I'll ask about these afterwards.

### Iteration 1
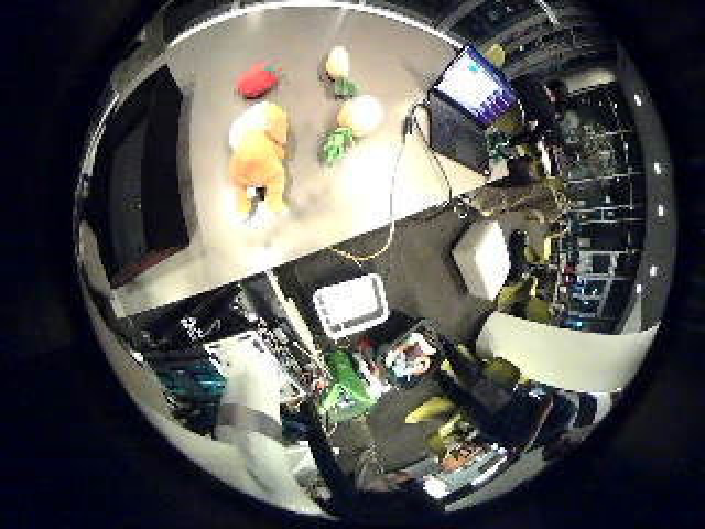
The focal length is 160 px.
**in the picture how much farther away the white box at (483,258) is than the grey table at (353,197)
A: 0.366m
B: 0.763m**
B: 0.763m

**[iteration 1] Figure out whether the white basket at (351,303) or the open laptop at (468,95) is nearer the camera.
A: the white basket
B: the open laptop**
B: the open laptop


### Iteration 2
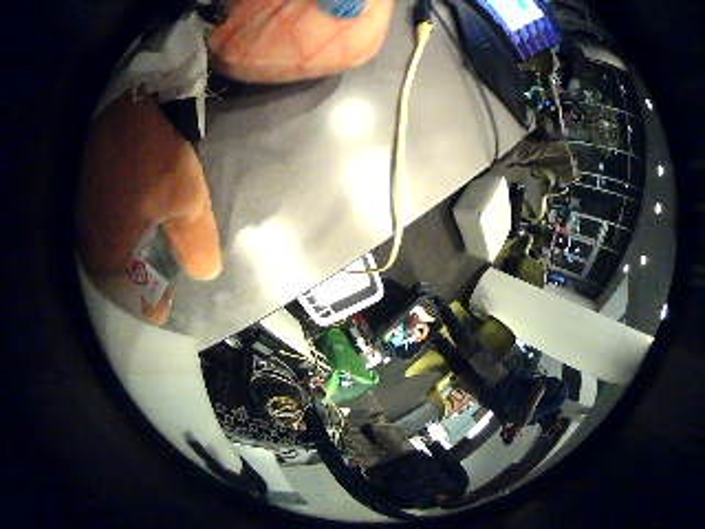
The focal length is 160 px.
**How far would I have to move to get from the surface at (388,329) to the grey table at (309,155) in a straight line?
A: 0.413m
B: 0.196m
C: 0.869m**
C: 0.869m

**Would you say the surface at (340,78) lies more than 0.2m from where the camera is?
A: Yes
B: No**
B: No

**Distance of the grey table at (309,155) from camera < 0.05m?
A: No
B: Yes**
A: No

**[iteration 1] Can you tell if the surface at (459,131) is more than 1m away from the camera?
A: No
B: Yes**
A: No


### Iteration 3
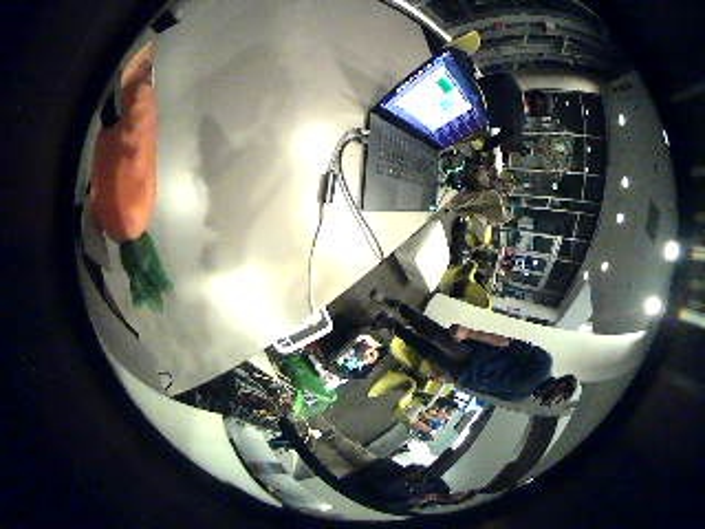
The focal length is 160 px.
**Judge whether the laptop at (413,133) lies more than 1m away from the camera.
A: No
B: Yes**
A: No

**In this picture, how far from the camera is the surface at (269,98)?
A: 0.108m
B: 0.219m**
B: 0.219m

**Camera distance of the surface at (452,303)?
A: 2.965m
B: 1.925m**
B: 1.925m

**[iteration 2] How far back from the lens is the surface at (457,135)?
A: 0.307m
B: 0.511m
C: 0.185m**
C: 0.185m

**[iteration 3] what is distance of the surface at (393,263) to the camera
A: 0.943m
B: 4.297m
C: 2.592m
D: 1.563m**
D: 1.563m

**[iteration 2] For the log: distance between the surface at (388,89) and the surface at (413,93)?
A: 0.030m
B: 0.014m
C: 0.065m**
A: 0.030m

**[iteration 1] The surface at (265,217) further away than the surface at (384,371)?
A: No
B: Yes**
A: No

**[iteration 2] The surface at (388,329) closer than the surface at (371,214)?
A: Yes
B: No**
B: No

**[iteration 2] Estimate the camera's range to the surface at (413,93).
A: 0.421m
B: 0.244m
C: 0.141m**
C: 0.141m

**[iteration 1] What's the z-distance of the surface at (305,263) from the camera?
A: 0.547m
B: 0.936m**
B: 0.936m

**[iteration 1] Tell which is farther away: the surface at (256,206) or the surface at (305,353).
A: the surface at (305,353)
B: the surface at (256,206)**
A: the surface at (305,353)

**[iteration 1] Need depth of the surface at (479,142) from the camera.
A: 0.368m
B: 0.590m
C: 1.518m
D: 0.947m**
B: 0.590m

